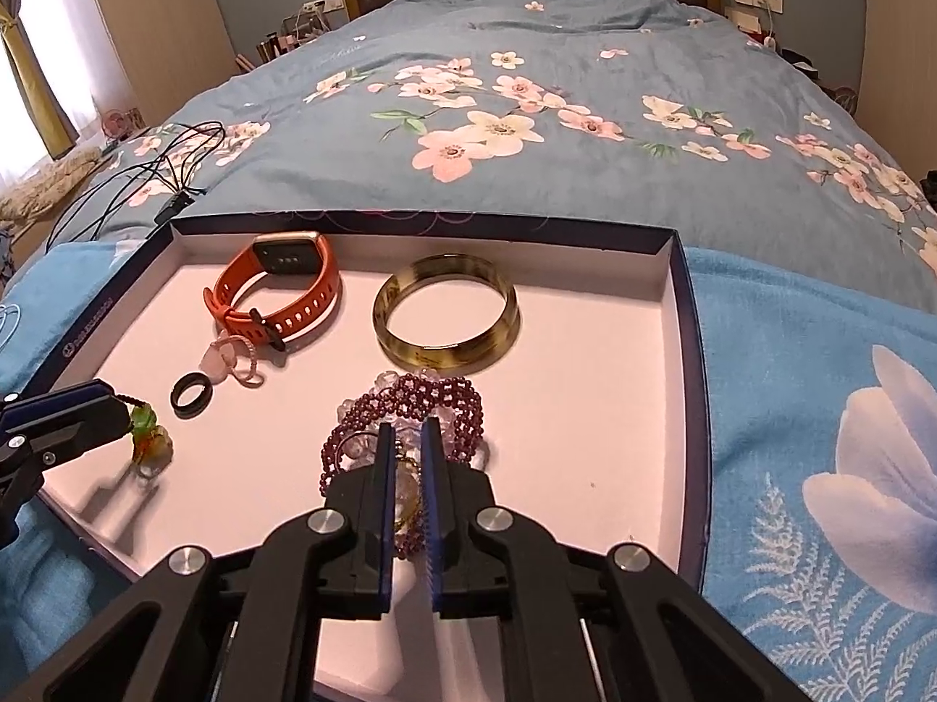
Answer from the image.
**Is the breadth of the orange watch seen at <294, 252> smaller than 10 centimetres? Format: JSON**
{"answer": true}

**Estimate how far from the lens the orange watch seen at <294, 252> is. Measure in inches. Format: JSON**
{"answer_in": 8.8}

